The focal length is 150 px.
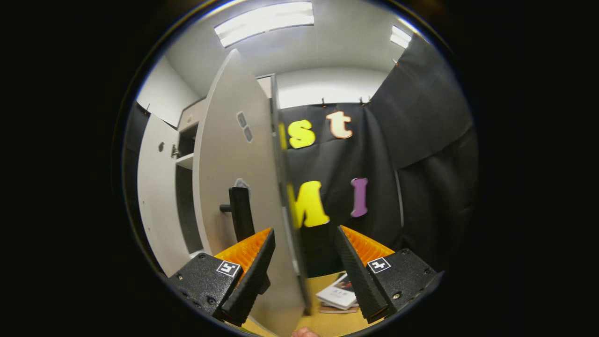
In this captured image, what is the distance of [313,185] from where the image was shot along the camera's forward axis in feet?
2.938

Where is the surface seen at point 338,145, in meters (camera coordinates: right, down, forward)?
(0.271, -0.211, 1.004)

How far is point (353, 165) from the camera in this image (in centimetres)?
99.7

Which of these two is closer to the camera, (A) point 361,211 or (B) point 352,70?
(A) point 361,211

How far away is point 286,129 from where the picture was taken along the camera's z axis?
3.387ft

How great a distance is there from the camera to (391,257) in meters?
0.067

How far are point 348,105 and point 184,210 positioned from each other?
60.11 inches

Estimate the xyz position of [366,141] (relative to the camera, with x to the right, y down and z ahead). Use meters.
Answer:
(0.550, -0.286, 1.112)

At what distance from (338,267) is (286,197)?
93.1 cm

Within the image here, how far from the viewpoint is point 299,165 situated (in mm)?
950

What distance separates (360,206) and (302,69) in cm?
243.4

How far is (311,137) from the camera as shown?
1025 mm

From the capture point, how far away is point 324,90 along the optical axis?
1.466 metres

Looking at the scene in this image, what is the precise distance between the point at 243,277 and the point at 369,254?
0.089 metres

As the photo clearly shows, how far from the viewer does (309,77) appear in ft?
5.951

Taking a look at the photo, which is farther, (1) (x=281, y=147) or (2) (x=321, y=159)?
(2) (x=321, y=159)

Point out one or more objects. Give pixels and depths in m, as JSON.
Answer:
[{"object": "door handle", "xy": [239, 213], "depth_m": 0.145}]

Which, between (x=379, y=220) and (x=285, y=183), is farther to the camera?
(x=379, y=220)
